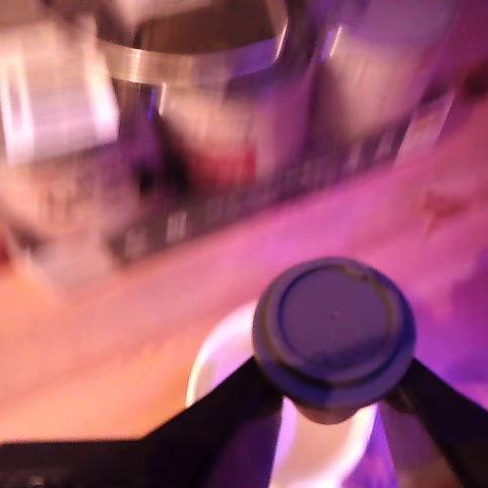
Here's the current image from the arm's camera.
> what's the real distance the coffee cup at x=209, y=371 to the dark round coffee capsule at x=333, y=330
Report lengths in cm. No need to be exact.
13cm.
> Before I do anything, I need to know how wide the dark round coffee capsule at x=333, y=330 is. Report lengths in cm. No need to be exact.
3cm.
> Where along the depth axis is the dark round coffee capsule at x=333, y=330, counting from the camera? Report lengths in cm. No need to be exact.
9cm.
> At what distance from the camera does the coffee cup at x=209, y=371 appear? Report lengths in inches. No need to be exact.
8in.
